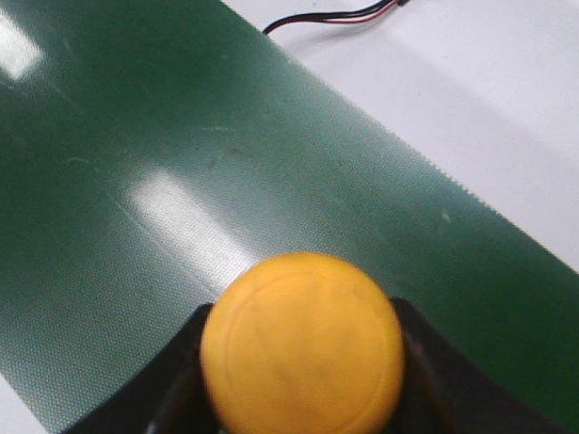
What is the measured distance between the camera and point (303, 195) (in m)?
0.18

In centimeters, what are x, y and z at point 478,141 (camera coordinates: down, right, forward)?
(-3.8, 9.4, 26.0)

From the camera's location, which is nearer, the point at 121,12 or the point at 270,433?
the point at 270,433

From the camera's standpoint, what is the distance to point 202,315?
0.11m

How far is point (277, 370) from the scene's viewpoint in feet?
0.30

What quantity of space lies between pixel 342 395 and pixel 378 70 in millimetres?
218

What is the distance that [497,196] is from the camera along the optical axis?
0.25m

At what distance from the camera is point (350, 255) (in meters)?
0.18

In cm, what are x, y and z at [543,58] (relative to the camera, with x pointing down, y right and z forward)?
(-8.3, 13.2, 27.1)

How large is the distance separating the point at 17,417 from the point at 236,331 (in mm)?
197

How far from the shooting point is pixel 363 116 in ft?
0.62

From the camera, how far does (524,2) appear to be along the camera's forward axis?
11.07 inches

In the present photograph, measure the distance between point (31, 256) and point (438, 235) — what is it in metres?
0.14

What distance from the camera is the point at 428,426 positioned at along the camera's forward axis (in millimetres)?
82

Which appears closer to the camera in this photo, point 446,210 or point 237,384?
point 237,384

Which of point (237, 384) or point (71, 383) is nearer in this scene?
point (237, 384)

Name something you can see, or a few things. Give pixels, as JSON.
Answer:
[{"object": "cable", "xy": [337, 16]}]

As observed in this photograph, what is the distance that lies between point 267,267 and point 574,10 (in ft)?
0.87
